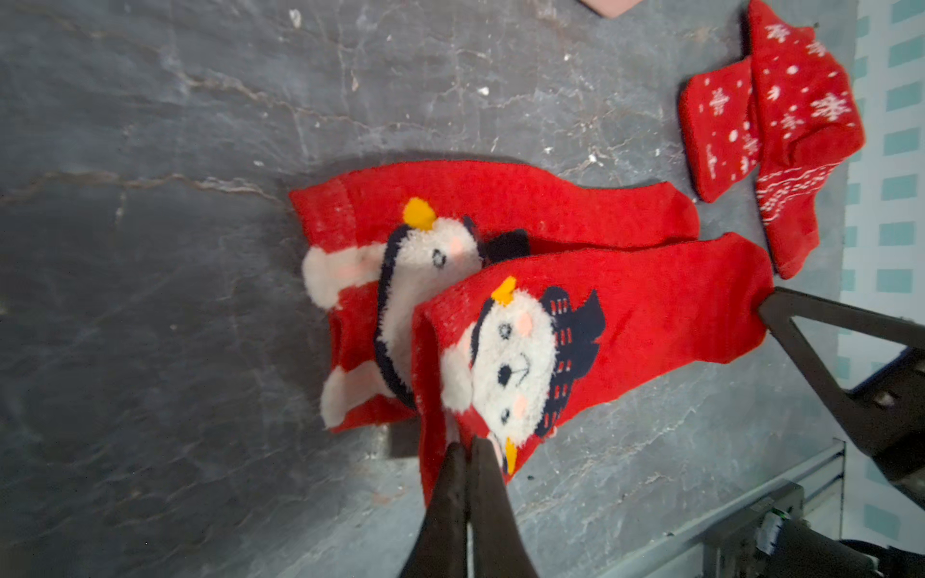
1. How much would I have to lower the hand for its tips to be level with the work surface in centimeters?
Approx. 3.5 cm
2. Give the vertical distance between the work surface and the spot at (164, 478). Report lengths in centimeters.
Approx. 0.0 cm
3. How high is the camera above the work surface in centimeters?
Approx. 11.6 cm
